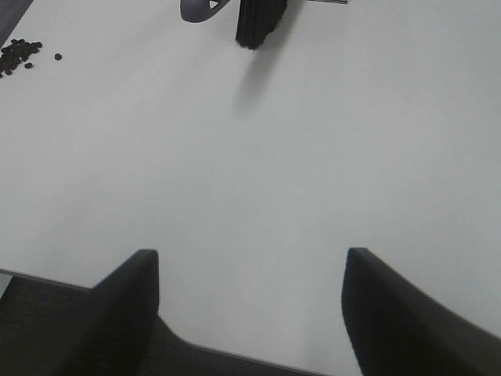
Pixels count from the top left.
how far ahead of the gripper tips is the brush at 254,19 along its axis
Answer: 429mm.
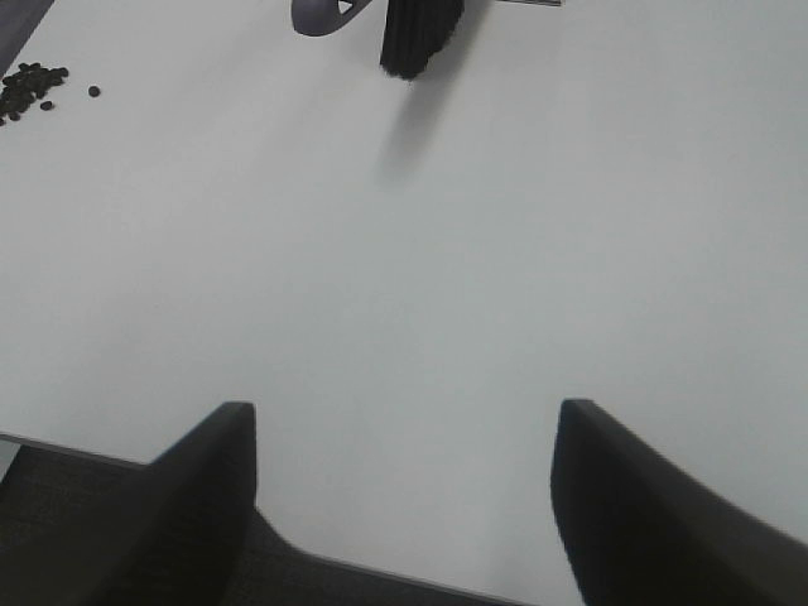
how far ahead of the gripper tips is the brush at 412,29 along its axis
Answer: 427mm.
